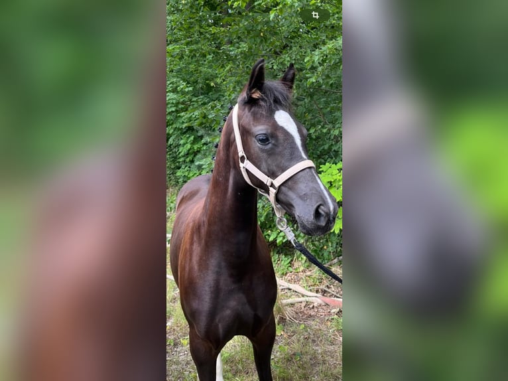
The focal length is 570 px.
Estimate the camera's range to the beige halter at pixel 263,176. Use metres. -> 2.13
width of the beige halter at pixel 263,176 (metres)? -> 0.24
